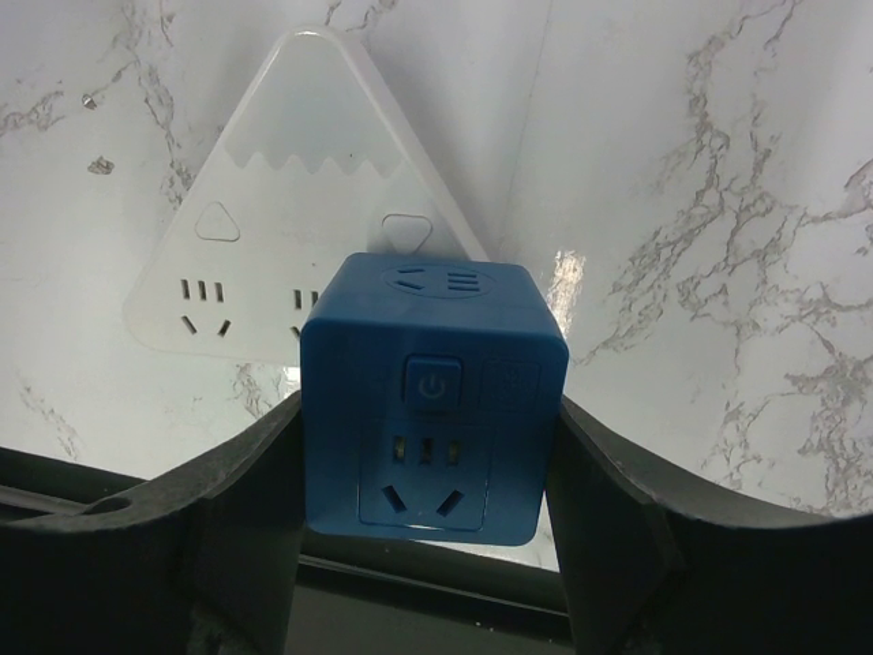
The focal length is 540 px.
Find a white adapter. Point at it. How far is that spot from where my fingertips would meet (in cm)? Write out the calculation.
Where the fingertips would meet: at (427, 403), depth: about 14.9 cm
White adapter: at (317, 176), depth: about 17.6 cm
Ahead = object depth - fingertip depth = 17.6 - 14.9 = 2.7 cm
Right of the fingertips: about -3.7 cm
Down from the fingertips: about -7.1 cm
Straight-line distance = sqrt(ahead^2 + right^2 + down^2) = sqrt(2.7^2 + (-3.7)^2 + (-7.1)^2) = 8.4 cm
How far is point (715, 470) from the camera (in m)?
0.230
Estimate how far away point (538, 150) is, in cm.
20.6
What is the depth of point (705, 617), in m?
0.061
